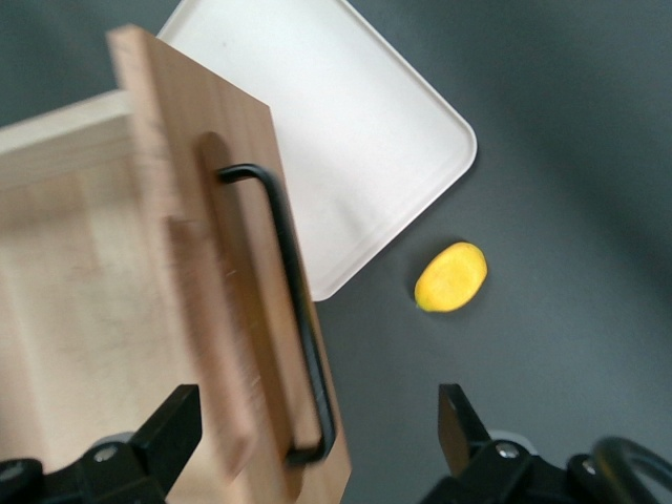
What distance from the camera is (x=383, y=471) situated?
495mm

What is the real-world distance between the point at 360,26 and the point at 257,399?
396 millimetres

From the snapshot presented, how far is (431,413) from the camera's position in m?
0.470

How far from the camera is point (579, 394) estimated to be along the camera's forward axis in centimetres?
42.3

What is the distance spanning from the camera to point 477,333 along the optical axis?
0.444 meters

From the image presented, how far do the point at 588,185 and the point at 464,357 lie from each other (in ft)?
0.720

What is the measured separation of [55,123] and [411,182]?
0.323 m

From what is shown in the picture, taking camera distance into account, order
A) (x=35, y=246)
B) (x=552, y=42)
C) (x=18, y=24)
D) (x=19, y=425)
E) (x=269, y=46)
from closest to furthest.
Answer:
(x=35, y=246) → (x=19, y=425) → (x=552, y=42) → (x=269, y=46) → (x=18, y=24)

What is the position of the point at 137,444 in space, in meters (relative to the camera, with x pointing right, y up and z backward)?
(-0.053, -0.050, -0.105)

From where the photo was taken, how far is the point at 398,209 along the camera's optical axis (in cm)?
44.9

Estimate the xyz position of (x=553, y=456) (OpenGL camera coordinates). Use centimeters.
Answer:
(23.3, -22.3, -43.8)

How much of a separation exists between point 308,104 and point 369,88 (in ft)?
0.236

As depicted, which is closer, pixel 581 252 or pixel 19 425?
pixel 19 425

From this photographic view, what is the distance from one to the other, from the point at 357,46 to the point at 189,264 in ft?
1.162

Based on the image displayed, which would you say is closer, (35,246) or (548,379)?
(35,246)

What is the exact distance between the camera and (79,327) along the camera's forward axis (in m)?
0.301

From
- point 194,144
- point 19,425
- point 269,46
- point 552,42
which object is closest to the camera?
point 194,144

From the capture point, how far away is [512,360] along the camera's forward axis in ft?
1.436

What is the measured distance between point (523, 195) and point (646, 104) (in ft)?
0.437

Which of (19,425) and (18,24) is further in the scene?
(18,24)

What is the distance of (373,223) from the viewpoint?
45.8 centimetres

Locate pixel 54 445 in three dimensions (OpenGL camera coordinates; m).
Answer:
(-0.228, -0.154, -0.319)

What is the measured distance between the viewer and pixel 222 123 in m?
0.238
